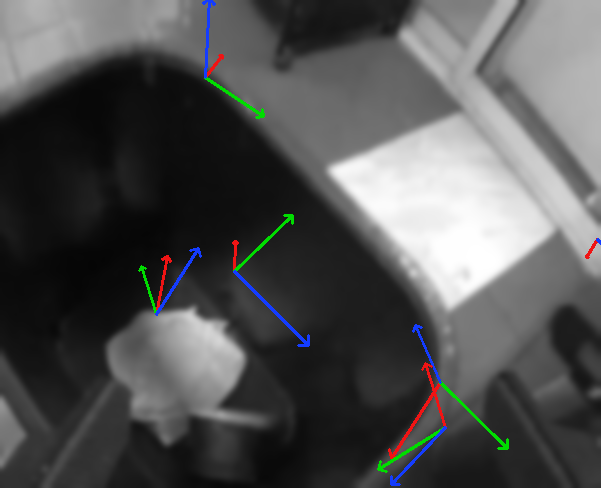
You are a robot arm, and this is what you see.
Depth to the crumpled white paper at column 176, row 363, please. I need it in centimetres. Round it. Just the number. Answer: 51
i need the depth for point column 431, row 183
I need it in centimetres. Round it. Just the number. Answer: 101
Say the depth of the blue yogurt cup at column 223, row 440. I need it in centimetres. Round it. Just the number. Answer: 44
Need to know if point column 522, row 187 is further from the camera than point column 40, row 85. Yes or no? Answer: Yes.
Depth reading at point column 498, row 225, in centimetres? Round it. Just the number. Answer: 100
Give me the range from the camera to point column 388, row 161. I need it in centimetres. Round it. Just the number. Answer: 101
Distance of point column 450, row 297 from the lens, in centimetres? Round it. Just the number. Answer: 90
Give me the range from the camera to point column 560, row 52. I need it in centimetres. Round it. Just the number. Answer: 93
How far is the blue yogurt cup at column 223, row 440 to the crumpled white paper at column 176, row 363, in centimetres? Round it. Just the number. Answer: 10
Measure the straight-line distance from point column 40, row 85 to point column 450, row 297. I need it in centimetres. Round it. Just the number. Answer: 77
